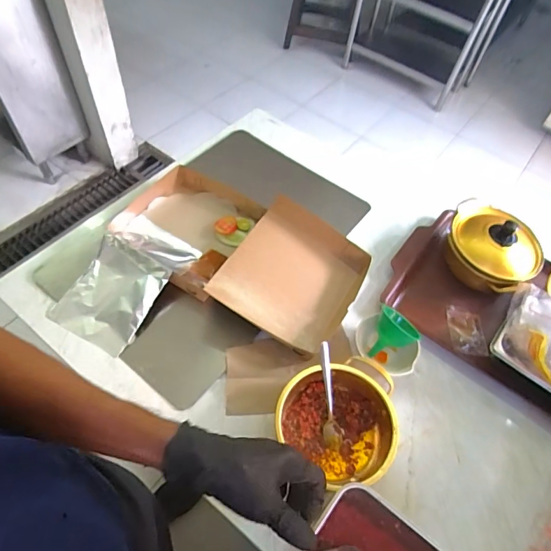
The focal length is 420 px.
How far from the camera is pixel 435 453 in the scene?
663 mm

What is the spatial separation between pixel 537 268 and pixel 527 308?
0.490 feet

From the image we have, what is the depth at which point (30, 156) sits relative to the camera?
5.838ft

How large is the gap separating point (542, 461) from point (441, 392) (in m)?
0.173

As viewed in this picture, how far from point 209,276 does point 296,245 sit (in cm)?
18.0

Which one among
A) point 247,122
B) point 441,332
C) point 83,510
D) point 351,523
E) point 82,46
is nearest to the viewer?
point 83,510

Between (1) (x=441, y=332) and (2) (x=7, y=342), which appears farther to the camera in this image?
(1) (x=441, y=332)

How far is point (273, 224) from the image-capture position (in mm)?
837

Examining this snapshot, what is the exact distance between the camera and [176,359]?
2.341ft

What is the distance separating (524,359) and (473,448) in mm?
183

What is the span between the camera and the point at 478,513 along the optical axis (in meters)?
0.620

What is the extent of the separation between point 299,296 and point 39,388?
1.635 feet

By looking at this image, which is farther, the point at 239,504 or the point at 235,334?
the point at 235,334

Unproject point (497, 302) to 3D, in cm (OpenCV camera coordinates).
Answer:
(43.8, 5.3, 82.8)

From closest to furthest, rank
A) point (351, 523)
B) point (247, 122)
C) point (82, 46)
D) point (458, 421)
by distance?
point (351, 523) → point (458, 421) → point (247, 122) → point (82, 46)

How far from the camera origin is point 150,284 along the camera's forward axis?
0.744 meters

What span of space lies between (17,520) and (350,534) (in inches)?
18.34

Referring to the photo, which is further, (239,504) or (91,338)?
(91,338)

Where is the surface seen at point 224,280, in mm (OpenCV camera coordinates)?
(-95, 8, 774)

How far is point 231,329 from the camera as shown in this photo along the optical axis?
0.738m

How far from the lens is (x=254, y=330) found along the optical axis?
0.741 m

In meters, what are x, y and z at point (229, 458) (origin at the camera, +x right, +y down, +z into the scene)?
(-0.038, 0.151, 0.347)

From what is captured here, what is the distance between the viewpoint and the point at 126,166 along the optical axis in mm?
2034
